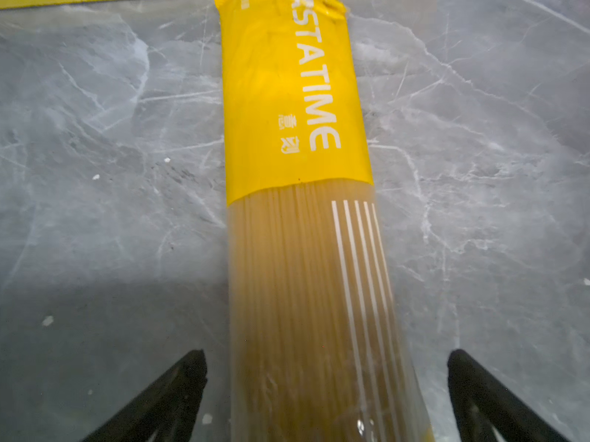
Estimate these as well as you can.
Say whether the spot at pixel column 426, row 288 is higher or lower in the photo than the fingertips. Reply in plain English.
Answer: In the photo, the spot at pixel column 426, row 288 appears higher than the fingertips.
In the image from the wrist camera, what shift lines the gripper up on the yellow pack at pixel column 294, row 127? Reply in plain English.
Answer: 2 cm to the left and 7 cm up in the tool frame.
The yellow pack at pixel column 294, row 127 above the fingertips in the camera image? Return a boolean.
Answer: True.
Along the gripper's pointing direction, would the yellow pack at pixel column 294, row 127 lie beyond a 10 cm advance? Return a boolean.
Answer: False
